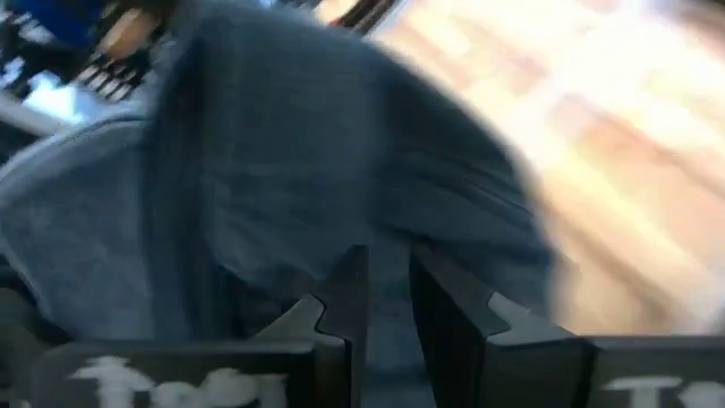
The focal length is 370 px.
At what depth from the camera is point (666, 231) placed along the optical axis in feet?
1.003

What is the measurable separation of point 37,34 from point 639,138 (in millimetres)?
1776

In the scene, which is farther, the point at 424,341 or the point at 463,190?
the point at 463,190

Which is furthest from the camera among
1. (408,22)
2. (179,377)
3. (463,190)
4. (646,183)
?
(408,22)

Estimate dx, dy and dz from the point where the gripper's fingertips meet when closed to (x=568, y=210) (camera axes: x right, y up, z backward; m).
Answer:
(0.188, 0.014, -0.242)

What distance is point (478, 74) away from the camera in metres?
0.455

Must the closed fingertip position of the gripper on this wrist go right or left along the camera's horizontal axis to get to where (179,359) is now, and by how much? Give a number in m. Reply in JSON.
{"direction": "left", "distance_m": 0.027}

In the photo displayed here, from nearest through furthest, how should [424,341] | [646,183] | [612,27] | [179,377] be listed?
[179,377] < [424,341] < [646,183] < [612,27]

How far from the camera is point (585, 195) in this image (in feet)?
1.140

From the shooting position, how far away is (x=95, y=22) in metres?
1.329

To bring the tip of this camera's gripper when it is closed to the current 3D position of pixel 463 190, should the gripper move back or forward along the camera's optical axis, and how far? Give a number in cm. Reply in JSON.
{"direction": "forward", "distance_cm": 2.4}

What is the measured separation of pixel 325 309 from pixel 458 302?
0.025 metres

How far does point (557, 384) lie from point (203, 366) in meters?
0.038

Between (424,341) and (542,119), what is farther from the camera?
(542,119)

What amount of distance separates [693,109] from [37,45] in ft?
5.945

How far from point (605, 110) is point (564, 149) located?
2.08 inches

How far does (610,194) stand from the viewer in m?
0.337

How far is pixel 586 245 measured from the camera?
13.12 inches

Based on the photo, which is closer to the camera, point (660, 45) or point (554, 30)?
point (660, 45)

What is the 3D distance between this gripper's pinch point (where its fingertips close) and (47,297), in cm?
16.0

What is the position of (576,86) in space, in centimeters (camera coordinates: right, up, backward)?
(22.8, 12.5, -38.7)

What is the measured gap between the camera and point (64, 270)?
0.519 feet

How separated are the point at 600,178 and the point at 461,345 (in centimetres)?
35.0

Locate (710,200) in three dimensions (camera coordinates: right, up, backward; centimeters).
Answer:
(28.6, 0.4, -29.8)

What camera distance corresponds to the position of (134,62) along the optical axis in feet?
4.671

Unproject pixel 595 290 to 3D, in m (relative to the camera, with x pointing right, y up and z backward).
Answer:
(0.204, -0.075, -0.318)

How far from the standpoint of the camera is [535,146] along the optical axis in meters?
0.388
